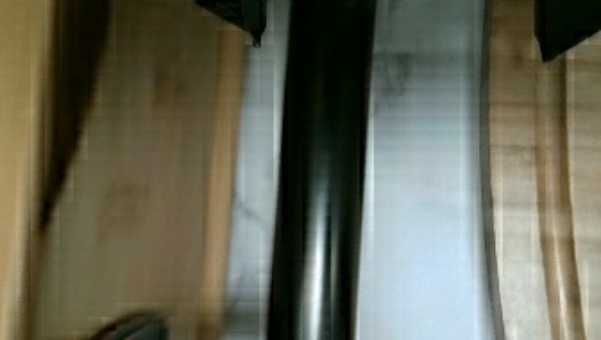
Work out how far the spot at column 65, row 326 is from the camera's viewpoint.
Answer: ~11.6 centimetres
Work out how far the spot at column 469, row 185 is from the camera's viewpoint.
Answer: ~20.7 centimetres
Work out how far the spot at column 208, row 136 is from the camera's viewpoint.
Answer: ~19.8 centimetres
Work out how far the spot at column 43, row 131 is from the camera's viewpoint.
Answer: ~10.0 centimetres
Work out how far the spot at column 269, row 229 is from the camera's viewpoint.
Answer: ~21.9 centimetres
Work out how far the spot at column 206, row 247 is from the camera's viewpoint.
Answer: ~20.1 centimetres
